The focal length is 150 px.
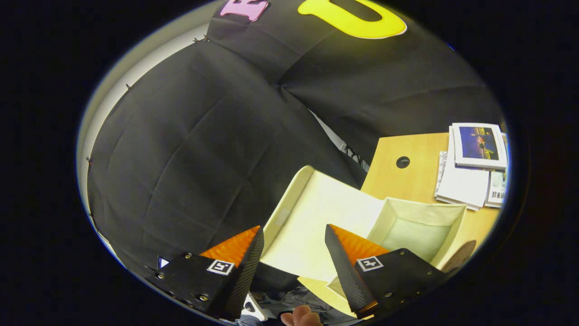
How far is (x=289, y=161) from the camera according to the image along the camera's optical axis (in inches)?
29.19

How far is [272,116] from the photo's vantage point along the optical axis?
0.688 m

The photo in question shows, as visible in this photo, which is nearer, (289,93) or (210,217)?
(210,217)

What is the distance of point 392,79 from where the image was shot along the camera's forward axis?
0.348 metres

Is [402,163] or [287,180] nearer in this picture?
[402,163]

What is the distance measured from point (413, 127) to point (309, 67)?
0.541 metres

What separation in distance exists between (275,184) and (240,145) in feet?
0.902

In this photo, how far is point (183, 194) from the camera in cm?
51.9

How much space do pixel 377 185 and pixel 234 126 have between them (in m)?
0.679

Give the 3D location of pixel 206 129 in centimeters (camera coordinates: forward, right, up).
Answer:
(56.5, -40.4, 20.3)

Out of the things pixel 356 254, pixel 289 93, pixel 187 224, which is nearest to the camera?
pixel 356 254

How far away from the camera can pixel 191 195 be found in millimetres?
538

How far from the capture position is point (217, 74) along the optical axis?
536 mm

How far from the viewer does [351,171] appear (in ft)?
2.929

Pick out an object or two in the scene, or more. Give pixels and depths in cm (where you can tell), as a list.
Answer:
- black cloth wall (203, 136): 56.3 cm
- open storage box (420, 227)
- wooden table (409, 179): 39.9 cm

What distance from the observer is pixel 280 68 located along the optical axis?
0.577m

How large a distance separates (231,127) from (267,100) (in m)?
0.236

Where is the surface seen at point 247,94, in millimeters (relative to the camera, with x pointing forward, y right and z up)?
(622, -235, 422)
